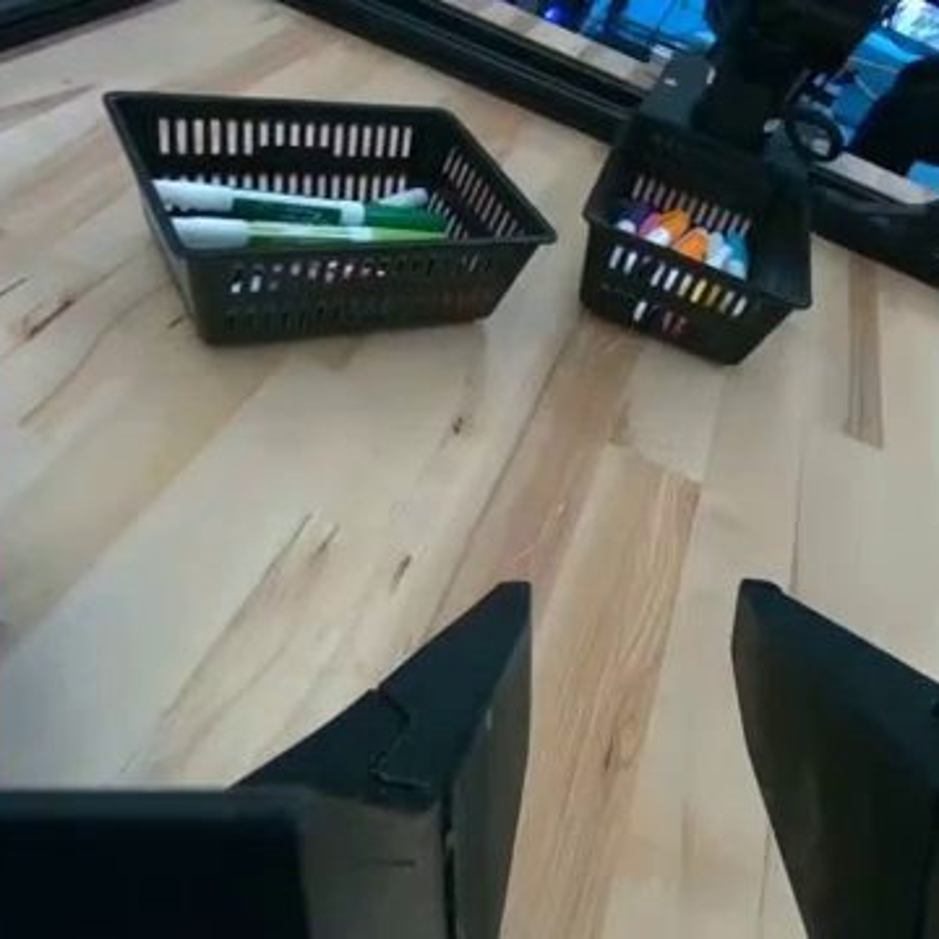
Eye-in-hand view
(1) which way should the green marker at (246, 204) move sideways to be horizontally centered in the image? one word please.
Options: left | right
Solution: right
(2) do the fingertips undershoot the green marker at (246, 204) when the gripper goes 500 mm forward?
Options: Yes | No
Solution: No
